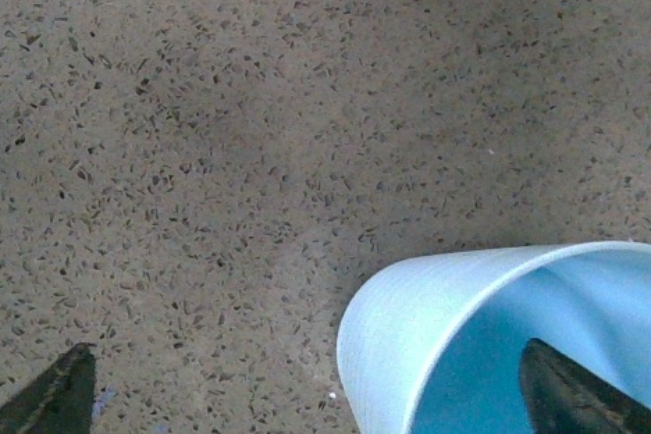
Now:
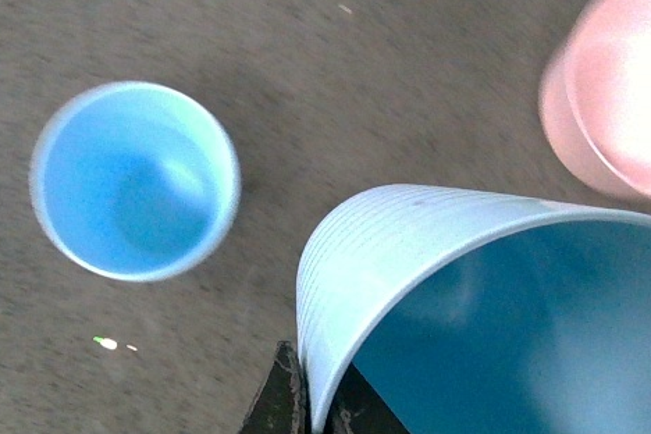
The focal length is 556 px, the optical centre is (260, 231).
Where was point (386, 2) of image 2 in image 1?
out of view
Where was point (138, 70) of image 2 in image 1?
out of view
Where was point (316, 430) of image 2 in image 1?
on the gripper
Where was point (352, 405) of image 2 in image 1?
on the gripper
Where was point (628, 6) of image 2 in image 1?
out of view
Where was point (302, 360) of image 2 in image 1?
on the gripper
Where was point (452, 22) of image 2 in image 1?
out of view
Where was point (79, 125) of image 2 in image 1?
out of view
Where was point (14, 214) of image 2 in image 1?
out of view
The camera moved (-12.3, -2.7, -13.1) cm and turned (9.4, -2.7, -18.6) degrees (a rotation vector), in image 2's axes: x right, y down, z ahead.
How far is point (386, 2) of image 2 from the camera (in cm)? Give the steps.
Match in image 1: out of view, so can't triangulate
Estimated depth ≈ 31.0 cm
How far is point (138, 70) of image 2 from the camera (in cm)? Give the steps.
Match in image 1: out of view, so can't triangulate
Estimated depth ≈ 29.4 cm
